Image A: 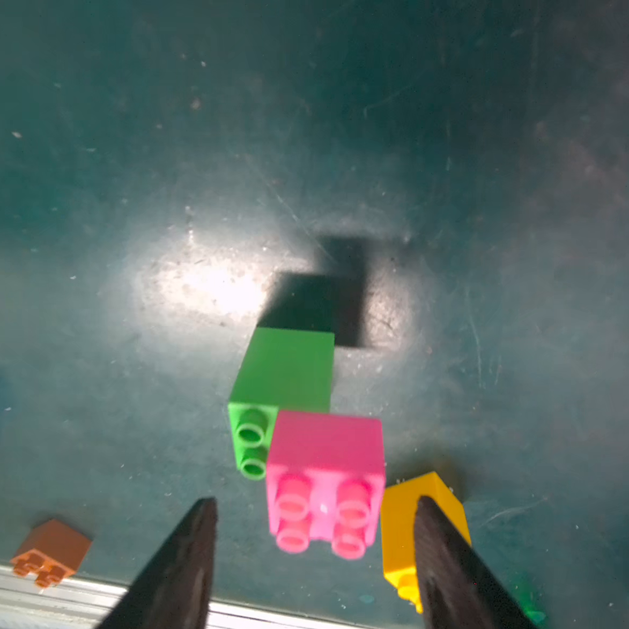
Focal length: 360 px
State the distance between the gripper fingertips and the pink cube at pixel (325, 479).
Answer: 1.1 centimeters
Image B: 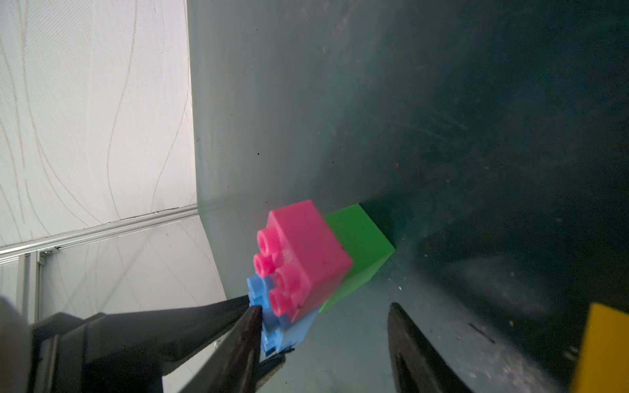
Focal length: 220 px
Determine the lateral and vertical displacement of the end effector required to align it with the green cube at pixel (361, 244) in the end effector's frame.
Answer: 2.0 centimeters right, then 1.6 centimeters up
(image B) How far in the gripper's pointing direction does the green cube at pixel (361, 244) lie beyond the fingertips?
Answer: 2.7 centimeters
